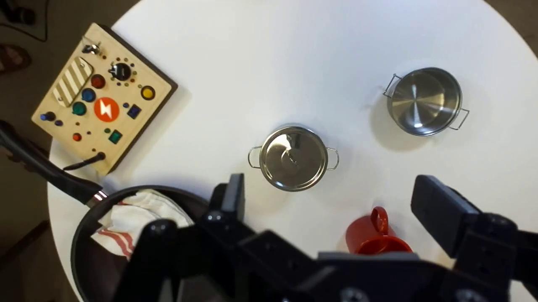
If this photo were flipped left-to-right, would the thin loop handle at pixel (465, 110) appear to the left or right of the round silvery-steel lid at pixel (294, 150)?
left
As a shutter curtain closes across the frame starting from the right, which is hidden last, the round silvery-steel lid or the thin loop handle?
the round silvery-steel lid
